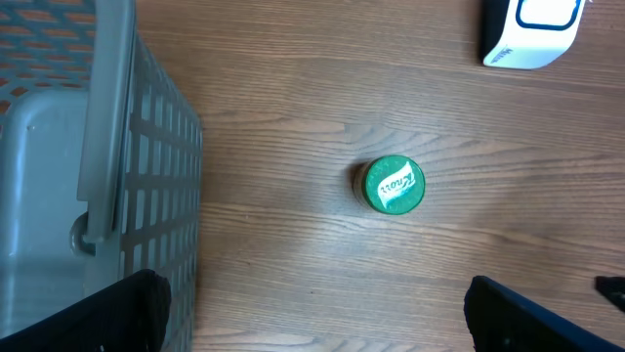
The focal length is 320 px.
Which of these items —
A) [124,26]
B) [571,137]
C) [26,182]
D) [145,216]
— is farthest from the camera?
[571,137]

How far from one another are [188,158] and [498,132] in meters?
0.400

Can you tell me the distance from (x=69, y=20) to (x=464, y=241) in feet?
1.571

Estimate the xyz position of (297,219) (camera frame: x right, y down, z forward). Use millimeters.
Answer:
(-22, 56, 419)

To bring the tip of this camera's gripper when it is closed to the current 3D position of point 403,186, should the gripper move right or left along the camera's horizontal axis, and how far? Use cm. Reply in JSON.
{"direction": "right", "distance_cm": 9.6}

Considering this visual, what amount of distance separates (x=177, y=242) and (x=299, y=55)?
284 millimetres

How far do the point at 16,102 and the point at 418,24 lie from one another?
52.6cm

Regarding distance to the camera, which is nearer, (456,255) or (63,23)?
(63,23)

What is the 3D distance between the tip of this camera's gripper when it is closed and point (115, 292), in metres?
0.051

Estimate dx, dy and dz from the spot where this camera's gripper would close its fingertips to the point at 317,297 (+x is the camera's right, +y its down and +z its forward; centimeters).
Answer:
(0.6, 12.5, 32.1)

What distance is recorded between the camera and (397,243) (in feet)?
1.387

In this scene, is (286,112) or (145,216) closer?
(145,216)

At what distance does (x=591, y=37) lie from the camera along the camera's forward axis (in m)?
0.444

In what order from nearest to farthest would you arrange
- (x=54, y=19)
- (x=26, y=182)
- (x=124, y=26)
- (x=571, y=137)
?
1. (x=124, y=26)
2. (x=54, y=19)
3. (x=26, y=182)
4. (x=571, y=137)

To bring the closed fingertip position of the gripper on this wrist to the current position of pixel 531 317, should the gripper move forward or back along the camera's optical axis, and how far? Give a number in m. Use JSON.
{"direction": "back", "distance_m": 0.027}

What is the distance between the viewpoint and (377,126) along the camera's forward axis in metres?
0.428

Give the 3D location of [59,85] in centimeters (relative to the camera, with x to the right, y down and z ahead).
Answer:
(-31.0, -11.0, 38.1)

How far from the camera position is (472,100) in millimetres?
434

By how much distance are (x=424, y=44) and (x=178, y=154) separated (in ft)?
1.156

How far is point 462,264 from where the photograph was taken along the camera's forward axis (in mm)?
425

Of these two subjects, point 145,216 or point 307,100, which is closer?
point 145,216

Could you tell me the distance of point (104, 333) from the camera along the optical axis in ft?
0.235

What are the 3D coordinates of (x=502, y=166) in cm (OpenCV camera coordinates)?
(25.8, -1.4, 43.2)

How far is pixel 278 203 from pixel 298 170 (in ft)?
0.166

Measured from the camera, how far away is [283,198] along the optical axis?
0.419 m

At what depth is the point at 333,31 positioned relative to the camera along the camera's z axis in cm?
43.1

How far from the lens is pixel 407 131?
0.429 metres
